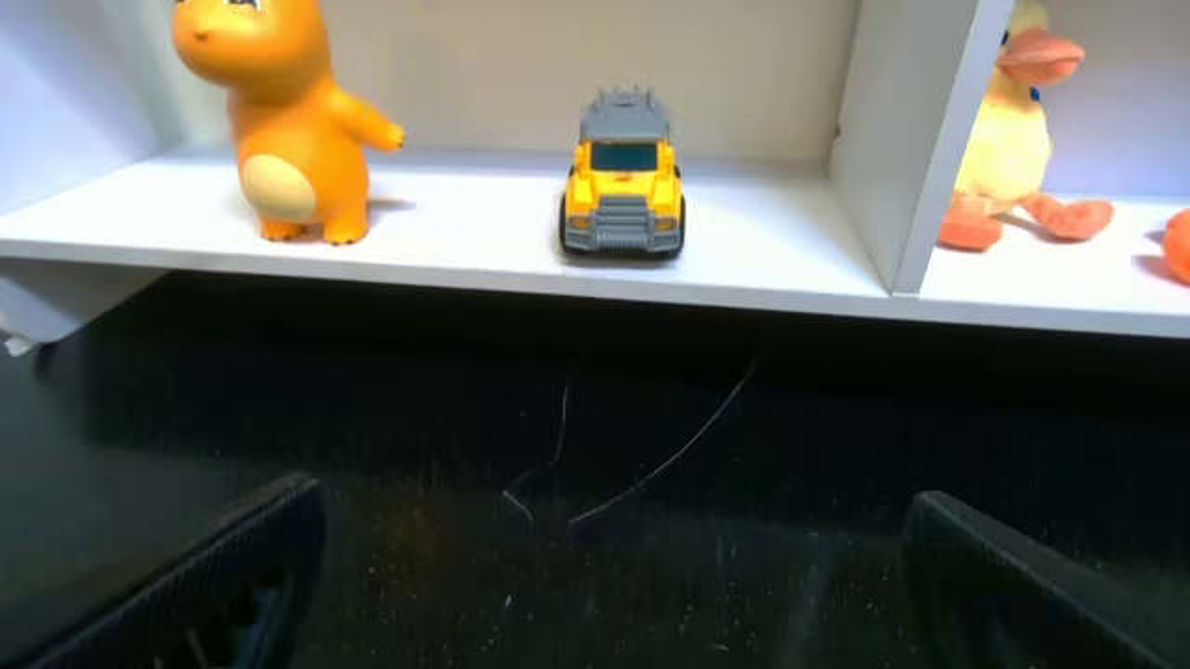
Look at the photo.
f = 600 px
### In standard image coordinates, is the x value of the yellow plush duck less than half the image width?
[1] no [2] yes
1

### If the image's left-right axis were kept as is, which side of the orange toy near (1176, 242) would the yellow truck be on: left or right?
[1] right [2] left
2

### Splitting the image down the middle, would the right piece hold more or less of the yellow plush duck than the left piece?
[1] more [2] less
1

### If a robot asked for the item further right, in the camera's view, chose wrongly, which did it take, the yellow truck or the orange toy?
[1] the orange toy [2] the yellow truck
2

